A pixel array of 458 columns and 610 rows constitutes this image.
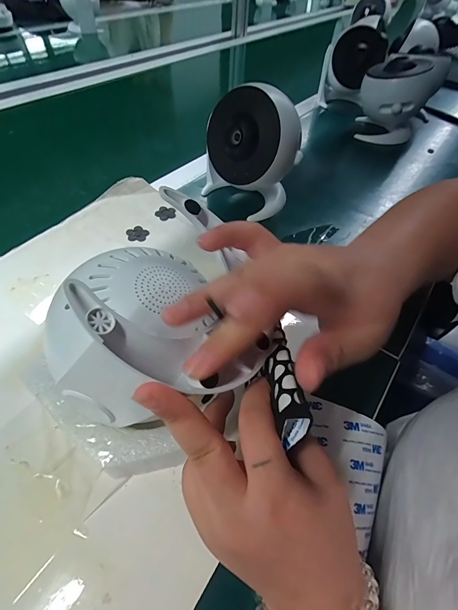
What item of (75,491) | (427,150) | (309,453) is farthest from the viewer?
(427,150)

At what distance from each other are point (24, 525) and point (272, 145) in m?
0.399

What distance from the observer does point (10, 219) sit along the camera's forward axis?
40.8 cm

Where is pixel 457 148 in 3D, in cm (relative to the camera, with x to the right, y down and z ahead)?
(43.5, -29.7, 61.6)

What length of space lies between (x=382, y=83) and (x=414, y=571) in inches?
26.27

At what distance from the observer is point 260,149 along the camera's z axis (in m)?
0.373

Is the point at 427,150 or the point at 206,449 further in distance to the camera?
the point at 427,150

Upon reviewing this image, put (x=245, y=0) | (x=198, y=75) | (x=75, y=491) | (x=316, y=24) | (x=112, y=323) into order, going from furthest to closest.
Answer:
(x=316, y=24) → (x=198, y=75) → (x=245, y=0) → (x=75, y=491) → (x=112, y=323)

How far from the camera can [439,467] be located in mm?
213

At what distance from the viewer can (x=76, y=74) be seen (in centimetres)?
77.6

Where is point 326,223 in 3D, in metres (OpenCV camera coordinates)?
(0.130, -0.109, 0.431)

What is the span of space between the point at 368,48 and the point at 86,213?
63.3 centimetres

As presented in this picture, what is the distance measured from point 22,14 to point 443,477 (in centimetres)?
164.5

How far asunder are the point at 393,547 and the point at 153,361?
20.4cm

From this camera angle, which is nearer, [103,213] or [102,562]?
[102,562]

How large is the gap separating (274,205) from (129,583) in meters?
0.409

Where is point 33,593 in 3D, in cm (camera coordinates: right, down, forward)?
(-11.1, 16.4, 18.5)

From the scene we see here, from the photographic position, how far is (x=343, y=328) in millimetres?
160

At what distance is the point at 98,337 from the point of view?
133mm

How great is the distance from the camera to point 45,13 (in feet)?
3.672

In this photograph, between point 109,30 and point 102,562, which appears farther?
point 109,30

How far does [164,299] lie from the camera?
0.182m

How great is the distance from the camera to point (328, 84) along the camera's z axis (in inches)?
27.64
